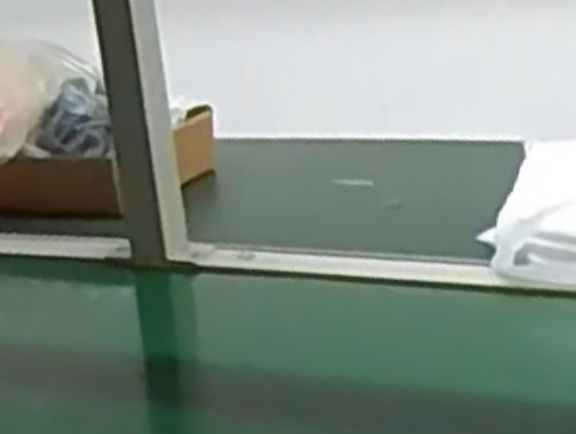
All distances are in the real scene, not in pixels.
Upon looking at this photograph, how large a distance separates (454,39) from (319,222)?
81.2 cm

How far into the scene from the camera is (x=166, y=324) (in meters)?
1.110

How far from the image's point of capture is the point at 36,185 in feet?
5.566

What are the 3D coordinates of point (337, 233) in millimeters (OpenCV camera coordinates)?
(54, 17, 1295)

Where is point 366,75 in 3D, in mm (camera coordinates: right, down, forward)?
(131, -236, 1972)

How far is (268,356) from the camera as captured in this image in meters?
1.124

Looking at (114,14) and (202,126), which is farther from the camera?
(202,126)

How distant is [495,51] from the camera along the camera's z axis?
2.065m

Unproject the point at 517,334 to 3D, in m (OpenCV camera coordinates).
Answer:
(0.200, 0.102, 1.041)

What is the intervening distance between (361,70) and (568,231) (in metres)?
1.061

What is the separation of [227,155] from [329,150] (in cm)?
14.8

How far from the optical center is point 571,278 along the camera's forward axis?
3.046 ft

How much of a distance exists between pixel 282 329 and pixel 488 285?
22.9 centimetres

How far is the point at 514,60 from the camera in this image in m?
2.088

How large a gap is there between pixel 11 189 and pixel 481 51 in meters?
0.854

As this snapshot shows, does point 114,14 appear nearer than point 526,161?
Yes

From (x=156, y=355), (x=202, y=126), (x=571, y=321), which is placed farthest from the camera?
(x=202, y=126)

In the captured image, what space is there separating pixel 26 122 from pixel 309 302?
402 millimetres

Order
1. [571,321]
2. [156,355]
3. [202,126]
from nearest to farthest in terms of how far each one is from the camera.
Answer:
1. [571,321]
2. [156,355]
3. [202,126]

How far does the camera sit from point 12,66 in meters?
1.315

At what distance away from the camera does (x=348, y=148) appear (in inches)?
49.74

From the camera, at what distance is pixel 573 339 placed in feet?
3.309
